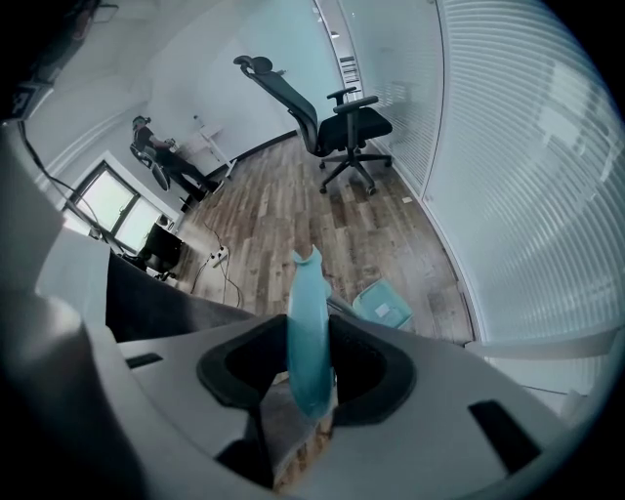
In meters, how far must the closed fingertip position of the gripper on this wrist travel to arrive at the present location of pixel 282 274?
0.902

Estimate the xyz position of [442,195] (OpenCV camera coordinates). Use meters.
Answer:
(0.723, -0.274, 0.623)

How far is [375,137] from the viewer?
755mm

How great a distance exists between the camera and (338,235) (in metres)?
0.983

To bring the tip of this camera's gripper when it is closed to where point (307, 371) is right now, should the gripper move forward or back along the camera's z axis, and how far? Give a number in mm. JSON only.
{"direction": "back", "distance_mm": 32}

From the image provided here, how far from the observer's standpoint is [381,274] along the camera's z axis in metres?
0.764

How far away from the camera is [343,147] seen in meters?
0.857

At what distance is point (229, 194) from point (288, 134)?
5.011 feet

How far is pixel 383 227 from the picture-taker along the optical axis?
2.938 feet

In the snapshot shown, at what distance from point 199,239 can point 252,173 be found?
1.217 metres

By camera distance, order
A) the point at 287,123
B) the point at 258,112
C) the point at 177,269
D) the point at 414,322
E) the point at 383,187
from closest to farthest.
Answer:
the point at 414,322, the point at 383,187, the point at 177,269, the point at 258,112, the point at 287,123

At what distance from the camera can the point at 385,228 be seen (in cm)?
89.0

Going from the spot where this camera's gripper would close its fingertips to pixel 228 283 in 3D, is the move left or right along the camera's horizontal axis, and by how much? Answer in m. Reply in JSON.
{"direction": "left", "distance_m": 0.683}

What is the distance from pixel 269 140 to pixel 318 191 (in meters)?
1.976

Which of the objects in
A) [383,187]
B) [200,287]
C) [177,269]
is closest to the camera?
[383,187]

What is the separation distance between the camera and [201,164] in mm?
2397

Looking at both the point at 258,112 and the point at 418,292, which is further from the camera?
the point at 258,112

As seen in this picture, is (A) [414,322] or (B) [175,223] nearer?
(A) [414,322]

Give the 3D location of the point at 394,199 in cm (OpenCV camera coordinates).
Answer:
(60.6, -33.6, 96.5)

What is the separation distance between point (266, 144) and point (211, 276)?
2479 millimetres

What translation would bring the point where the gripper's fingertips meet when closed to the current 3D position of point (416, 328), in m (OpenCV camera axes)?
(0.522, 0.355, 0.464)

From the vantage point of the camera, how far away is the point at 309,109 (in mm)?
792

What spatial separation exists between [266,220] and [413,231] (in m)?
1.188

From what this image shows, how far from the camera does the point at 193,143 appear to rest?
5.218 ft

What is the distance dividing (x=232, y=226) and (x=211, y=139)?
5.612 ft

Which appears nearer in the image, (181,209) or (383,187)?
(383,187)

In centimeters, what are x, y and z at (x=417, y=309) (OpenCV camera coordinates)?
(53.7, 32.2, 61.3)
